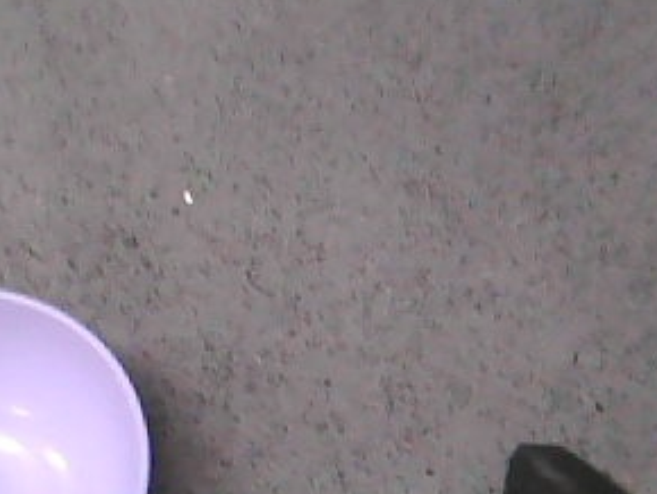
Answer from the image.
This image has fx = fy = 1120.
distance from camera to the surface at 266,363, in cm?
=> I'd estimate 41.3 centimeters.
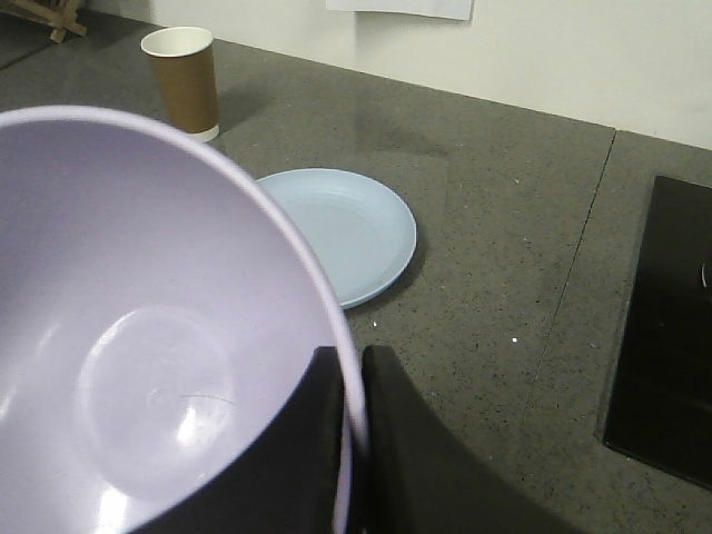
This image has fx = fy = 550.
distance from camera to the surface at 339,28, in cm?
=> I'd estimate 89.4 centimeters.
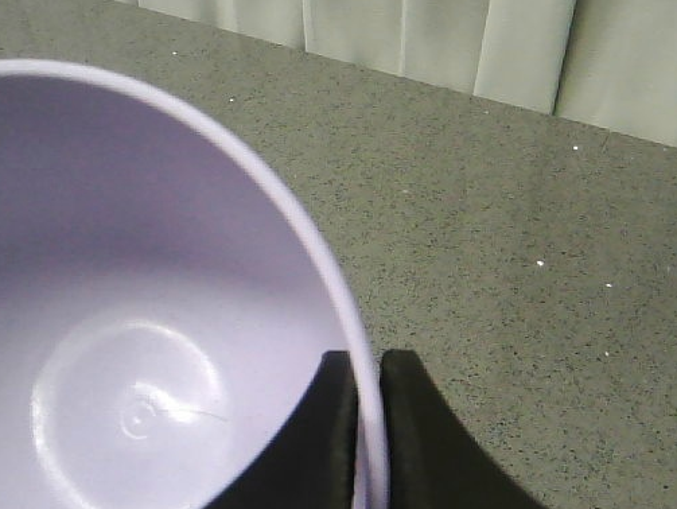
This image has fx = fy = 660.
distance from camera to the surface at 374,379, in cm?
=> I'd estimate 10.2 centimeters.
